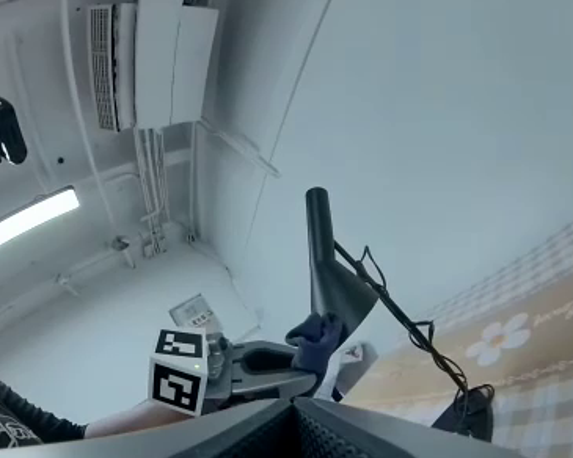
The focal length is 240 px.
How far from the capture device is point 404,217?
108.3 centimetres

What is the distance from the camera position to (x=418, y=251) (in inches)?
41.82

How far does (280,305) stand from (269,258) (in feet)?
1.709

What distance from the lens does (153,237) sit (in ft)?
8.942

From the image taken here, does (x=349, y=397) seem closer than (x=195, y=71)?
Yes

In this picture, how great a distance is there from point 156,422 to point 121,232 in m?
2.734

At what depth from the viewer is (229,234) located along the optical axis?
2.600m

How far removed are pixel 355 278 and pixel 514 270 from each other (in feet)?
2.415

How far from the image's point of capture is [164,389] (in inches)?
7.81

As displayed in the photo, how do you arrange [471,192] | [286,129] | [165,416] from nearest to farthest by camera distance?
[165,416]
[471,192]
[286,129]

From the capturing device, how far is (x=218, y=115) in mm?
2077

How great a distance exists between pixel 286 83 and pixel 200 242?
7.791 feet

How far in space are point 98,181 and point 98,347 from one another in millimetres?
1735

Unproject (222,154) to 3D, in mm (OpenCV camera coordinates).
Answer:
(-583, -693, 2168)

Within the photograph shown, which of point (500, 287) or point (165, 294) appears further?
point (165, 294)

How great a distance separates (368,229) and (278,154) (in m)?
0.813

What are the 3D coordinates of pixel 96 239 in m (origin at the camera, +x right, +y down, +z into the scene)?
(-2.136, 0.021, 2.299)

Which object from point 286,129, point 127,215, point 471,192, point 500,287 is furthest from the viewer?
point 127,215

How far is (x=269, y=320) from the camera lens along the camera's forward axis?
261.3cm

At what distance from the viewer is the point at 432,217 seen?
0.970 metres

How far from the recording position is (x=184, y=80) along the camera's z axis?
156.6 cm

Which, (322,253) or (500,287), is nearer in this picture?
(322,253)

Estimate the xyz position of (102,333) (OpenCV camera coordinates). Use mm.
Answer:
(-2058, 1049, 2072)
